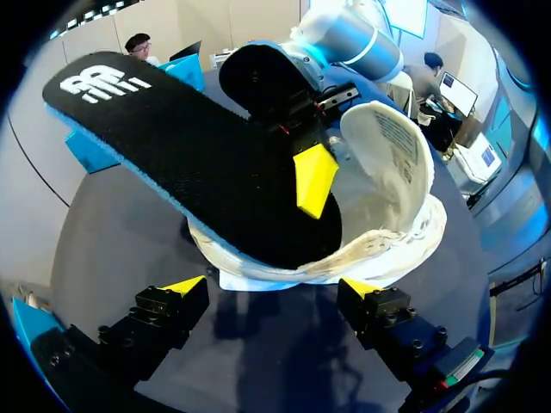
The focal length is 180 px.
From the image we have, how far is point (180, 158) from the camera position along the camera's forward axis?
0.061 metres

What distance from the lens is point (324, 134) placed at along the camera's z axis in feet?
0.373

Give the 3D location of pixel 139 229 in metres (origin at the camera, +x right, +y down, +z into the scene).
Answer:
(-0.200, 0.028, 0.218)

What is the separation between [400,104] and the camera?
122.9cm

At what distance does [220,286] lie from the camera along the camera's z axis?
172mm

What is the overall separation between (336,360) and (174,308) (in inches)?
6.76

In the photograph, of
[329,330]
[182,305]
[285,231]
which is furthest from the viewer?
[329,330]

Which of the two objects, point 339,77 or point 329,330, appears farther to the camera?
point 339,77

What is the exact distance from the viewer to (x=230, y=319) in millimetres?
162

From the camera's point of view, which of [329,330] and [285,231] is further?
[329,330]

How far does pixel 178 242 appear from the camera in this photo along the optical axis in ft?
0.683

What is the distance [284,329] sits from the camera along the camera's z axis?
0.157m

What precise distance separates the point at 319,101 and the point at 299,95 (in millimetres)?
19

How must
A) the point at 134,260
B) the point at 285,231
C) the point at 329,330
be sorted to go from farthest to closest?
the point at 134,260 → the point at 329,330 → the point at 285,231

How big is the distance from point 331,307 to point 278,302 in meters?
0.056

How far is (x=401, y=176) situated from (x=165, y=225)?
0.268 m

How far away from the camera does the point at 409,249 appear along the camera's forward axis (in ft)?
0.443

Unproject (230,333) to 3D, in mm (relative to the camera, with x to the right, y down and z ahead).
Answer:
(-45, 127, 154)

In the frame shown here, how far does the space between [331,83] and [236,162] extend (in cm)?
60.2

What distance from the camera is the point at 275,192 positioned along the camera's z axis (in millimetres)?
95

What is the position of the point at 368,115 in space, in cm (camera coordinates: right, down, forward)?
(5.6, -5.6, 8.7)

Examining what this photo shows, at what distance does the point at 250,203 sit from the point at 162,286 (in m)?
0.184

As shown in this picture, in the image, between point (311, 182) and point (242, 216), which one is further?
point (311, 182)
